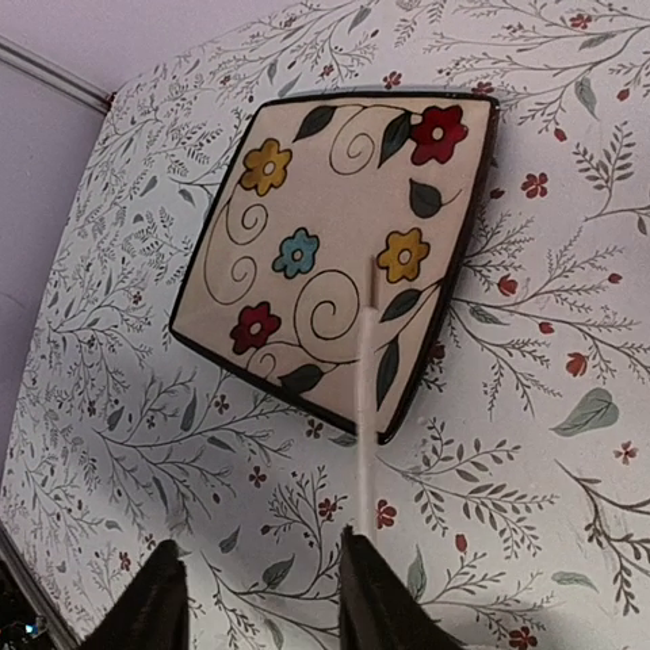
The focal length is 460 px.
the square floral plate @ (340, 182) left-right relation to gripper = Right.
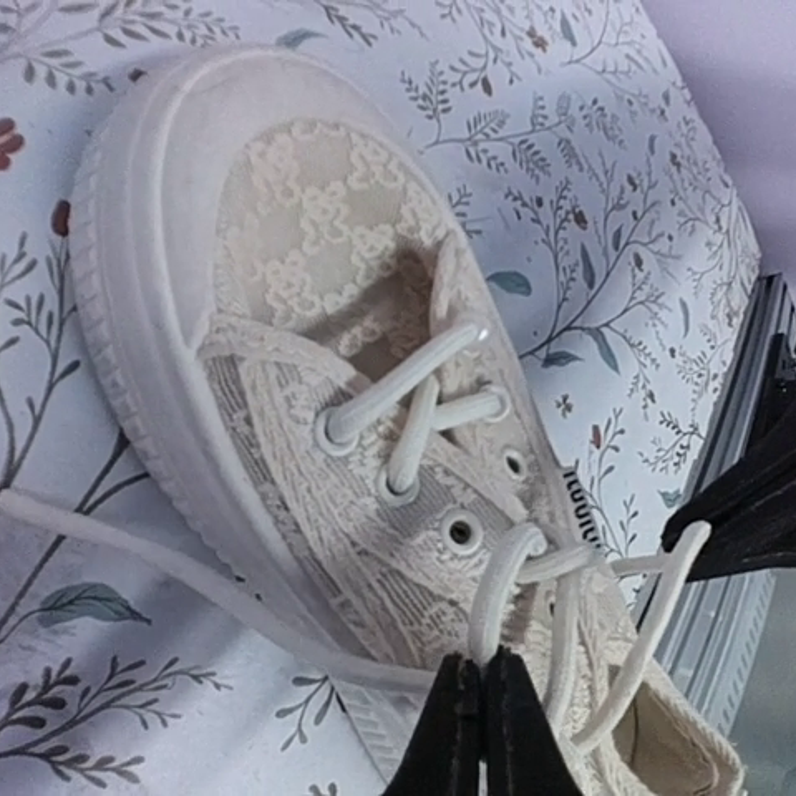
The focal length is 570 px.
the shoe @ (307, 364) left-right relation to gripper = Left.
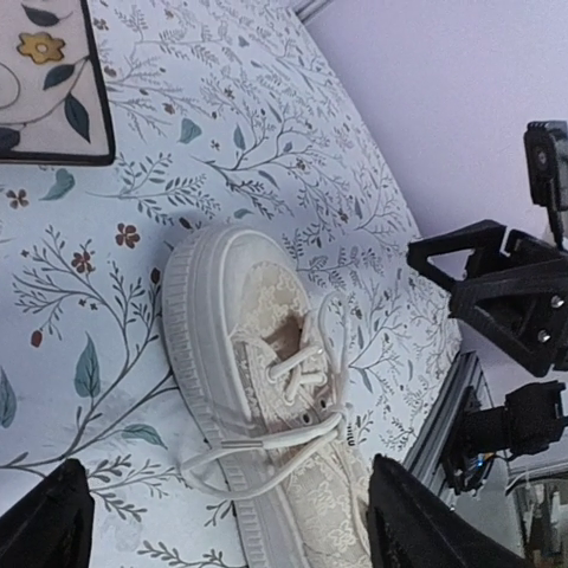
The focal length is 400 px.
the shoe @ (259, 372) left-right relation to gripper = Right.
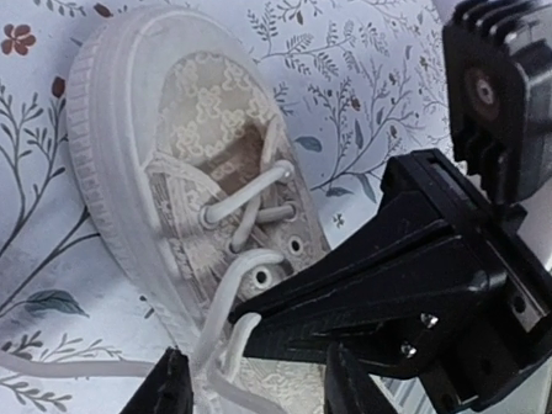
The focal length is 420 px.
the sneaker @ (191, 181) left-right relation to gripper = Left.
